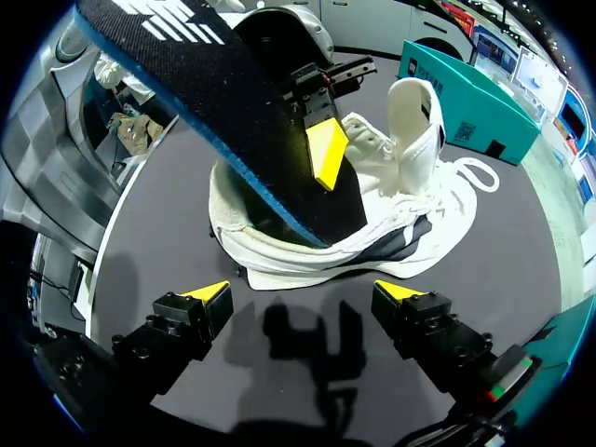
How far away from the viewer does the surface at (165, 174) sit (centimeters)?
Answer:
29.1
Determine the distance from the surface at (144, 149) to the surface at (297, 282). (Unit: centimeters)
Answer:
165.7
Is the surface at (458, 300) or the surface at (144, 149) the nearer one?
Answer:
surface at (458, 300)
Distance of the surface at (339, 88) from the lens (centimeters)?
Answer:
14.3
